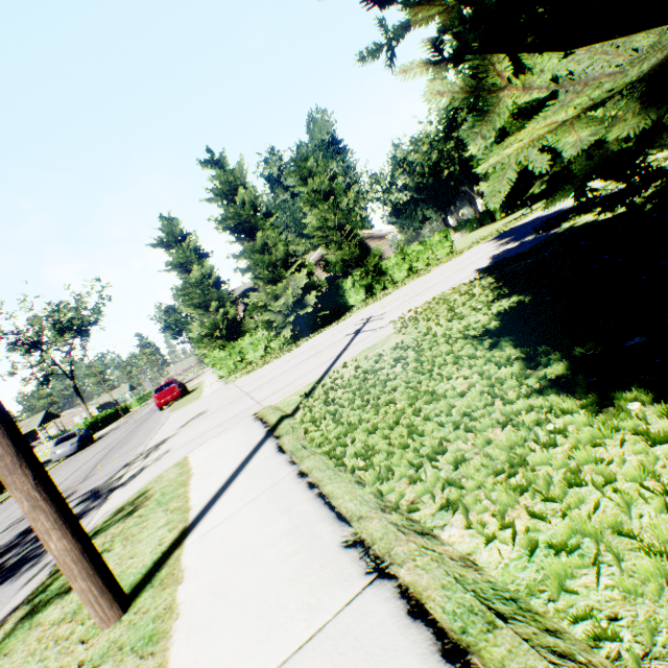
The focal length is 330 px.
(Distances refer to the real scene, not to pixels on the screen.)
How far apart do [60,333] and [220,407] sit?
50.9 m

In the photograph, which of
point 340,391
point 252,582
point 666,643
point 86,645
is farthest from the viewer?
point 340,391

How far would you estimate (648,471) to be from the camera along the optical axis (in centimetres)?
156

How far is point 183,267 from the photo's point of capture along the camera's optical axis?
2419 cm

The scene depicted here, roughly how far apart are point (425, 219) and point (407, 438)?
7535 cm

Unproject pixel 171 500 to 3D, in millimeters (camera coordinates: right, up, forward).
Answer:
(-2063, -2116, 4246)

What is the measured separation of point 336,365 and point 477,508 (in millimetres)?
5934

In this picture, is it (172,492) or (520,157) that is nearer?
(520,157)

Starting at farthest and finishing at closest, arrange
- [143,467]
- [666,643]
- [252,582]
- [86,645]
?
[143,467]
[86,645]
[252,582]
[666,643]

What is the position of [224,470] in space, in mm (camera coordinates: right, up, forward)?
(-1416, -1768, 4336)

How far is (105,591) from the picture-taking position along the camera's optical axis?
2379 millimetres

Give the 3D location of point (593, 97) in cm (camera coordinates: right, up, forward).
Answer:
(79, 72, 101)

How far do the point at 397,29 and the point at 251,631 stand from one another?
3047 millimetres

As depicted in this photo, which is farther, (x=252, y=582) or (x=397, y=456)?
(x=397, y=456)

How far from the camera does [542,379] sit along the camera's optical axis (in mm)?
2744

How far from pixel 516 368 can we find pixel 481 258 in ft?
40.5

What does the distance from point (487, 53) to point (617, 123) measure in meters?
1.44

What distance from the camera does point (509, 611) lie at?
1274mm

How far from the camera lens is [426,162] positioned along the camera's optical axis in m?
59.9

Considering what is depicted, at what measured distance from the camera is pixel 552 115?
1.09 meters

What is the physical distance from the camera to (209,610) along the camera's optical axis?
204cm

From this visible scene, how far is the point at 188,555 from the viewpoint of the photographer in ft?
9.09

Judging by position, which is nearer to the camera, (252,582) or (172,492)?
(252,582)
